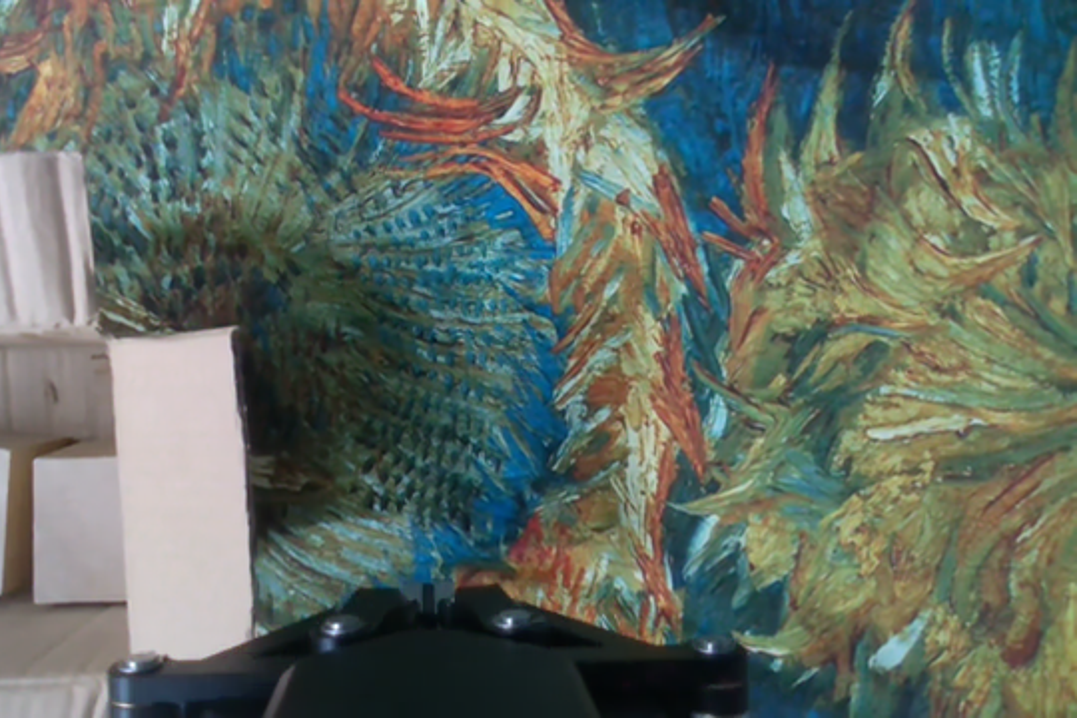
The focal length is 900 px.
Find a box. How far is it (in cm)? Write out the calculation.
Location: (76, 477)
Endpoints: (75, 446), (80, 601)
Size in the image = sqrt((80 - 75)**2 + (601 - 446)**2) = 155 px
Real size ~ 6.1 cm
Depth = focal length * real size / size in the image = 900 * 6.1 / 155 = 35.4 cm
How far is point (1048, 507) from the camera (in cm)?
42.9
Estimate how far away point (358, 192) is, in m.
0.42
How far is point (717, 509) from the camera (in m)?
0.42
